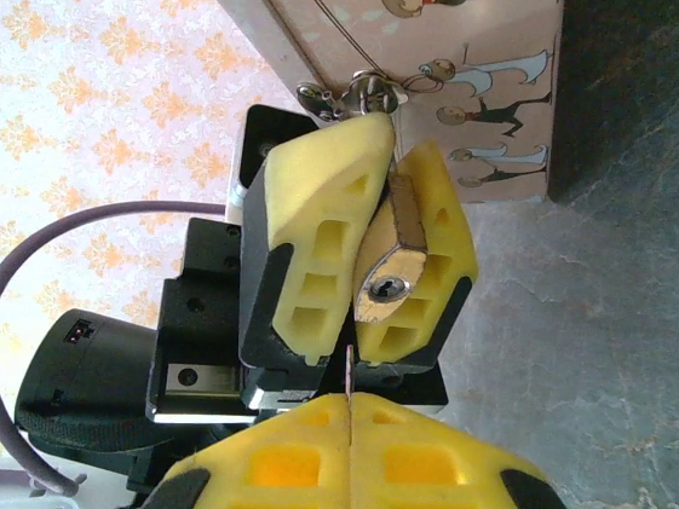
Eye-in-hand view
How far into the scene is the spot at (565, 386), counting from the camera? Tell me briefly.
I'd say 20.2 cm.
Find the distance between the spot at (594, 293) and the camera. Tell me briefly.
Depth: 18.9 cm.
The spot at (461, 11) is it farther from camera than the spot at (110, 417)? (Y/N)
N.
